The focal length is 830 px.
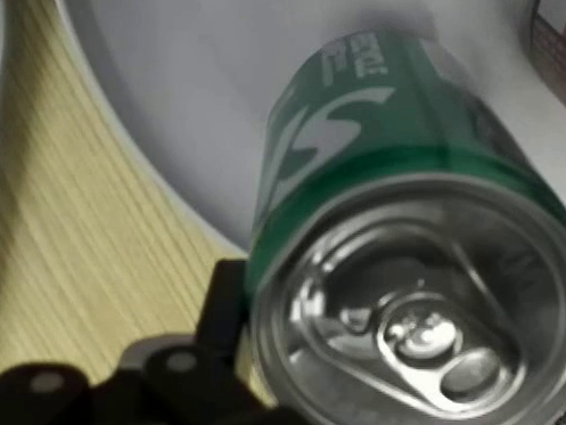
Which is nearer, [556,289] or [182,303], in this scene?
[556,289]

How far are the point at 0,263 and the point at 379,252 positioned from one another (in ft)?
0.58

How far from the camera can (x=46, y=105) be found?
0.25 m

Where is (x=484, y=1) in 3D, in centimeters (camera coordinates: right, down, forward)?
(5.5, -5.8, 23.3)

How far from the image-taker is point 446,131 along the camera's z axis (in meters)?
0.14

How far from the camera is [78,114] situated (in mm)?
253

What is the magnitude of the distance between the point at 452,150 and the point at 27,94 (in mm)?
158

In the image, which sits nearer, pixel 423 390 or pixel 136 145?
pixel 423 390

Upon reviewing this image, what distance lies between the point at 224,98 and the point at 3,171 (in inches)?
3.02

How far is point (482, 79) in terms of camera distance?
24.2 centimetres

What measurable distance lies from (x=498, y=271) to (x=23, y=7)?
16.7cm

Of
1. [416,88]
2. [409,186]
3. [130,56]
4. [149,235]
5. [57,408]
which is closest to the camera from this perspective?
[57,408]

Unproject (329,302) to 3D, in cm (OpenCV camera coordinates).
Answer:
(0.8, 1.5, 13.9)

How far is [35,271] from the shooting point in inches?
10.87

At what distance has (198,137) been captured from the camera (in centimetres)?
24.6

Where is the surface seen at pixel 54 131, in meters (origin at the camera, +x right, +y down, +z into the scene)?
(-0.071, -0.025, 0.255)

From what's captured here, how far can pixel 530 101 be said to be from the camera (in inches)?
9.64

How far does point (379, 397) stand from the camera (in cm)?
14.4

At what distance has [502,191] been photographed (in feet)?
0.43

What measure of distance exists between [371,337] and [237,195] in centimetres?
11.9

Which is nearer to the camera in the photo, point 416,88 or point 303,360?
point 303,360

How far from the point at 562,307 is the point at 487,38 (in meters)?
0.12

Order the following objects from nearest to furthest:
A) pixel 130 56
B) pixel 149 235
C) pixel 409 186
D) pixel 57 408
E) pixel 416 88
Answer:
pixel 57 408
pixel 409 186
pixel 416 88
pixel 130 56
pixel 149 235
